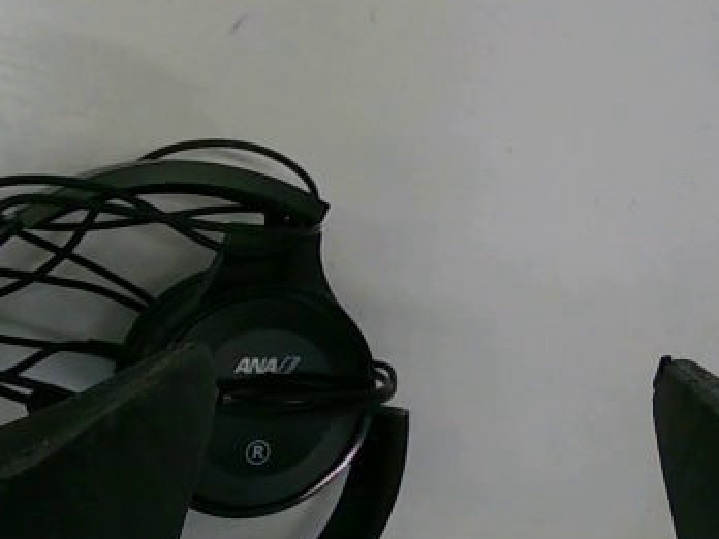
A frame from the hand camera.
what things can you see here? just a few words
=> black headphones with a cable, white surface, gripper fingers
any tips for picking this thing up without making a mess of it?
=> grip it by a solid part and watch that the loose cable doesn't snag.
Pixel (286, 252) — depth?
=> 225 mm
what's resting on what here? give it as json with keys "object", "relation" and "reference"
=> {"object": "black headphones", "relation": "on", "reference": "white surface"}
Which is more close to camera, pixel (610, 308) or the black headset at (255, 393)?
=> The black headset at (255, 393)
